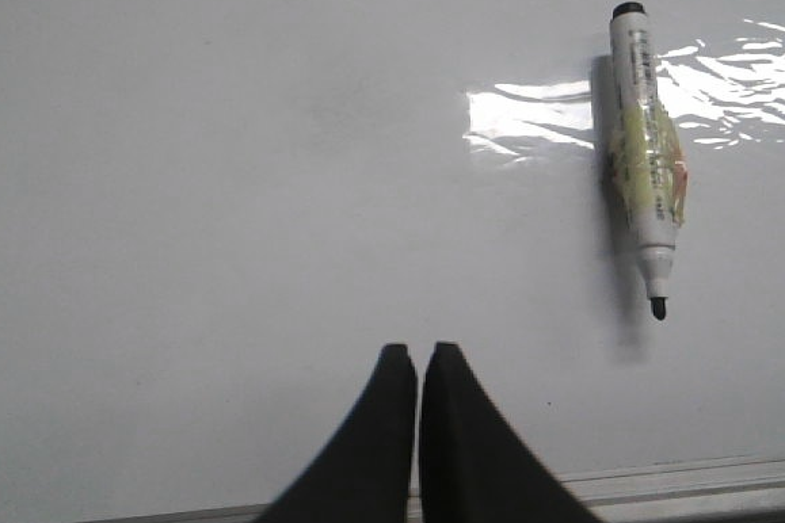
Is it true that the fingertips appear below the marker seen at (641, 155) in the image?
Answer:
Yes.
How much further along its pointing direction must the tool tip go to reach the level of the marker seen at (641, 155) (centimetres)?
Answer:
Still 14.4 centimetres.
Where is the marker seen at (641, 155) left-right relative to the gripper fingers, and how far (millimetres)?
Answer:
86 millimetres to the right or so.
